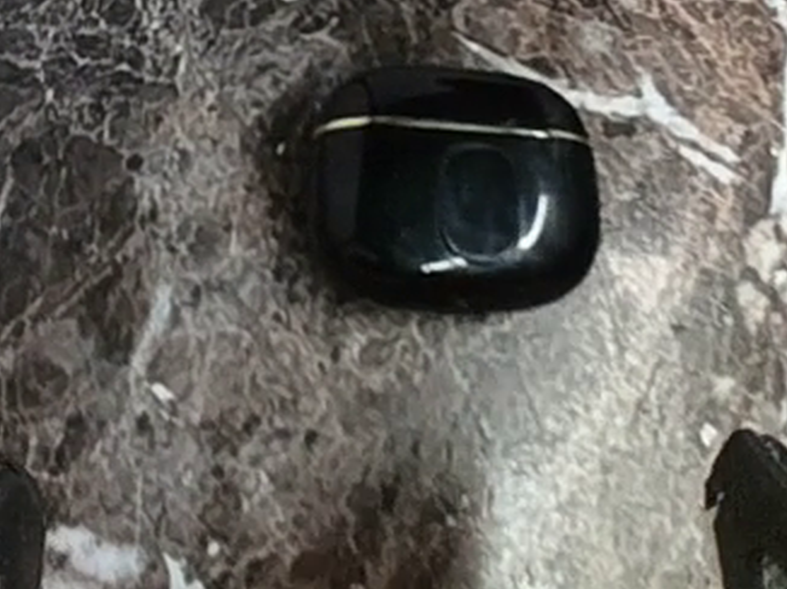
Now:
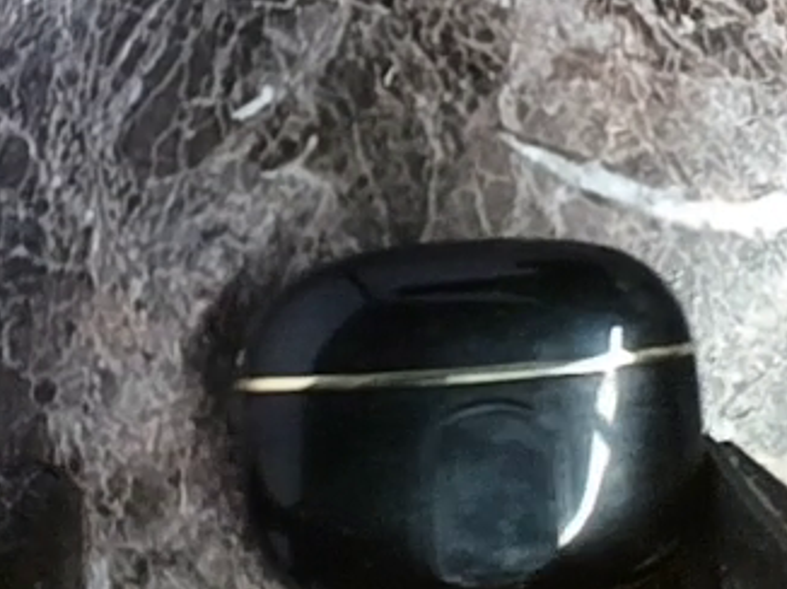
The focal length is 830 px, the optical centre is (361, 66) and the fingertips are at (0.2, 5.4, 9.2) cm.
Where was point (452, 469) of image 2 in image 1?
[457, 180]
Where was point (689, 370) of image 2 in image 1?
[591, 162]
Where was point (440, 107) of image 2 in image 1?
[416, 11]
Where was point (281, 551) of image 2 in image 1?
[341, 229]
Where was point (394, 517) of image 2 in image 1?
[420, 204]
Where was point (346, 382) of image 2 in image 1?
[394, 121]
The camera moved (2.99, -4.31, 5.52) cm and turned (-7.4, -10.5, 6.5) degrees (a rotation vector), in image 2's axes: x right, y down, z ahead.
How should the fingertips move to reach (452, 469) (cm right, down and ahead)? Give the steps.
Match in image 1: (457, 180)
Lens distortion: too large to triangulate
Estimated depth ≈ 7.7 cm
Right of the camera ≈ 0.9 cm
Down from the camera ≈ 4.1 cm
From the fingertips = (right, down, depth) - fingertips = (0.9, 4.1, 7.7) - (0.2, 5.4, 9.2) = (0.7, -1.3, -1.5) cm
Between the fingers? maybe
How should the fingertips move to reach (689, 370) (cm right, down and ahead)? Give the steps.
Match in image 1: (591, 162)
Lens distortion: too large to triangulate
Estimated depth ≈ 8.3 cm
Right of the camera ≈ 3.7 cm
Down from the camera ≈ 3.4 cm
From the fingertips = (right, down, depth) - fingertips = (3.7, 3.4, 8.3) - (0.2, 5.4, 9.2) = (3.5, -2.0, -0.9) cm
Between the fingers? no
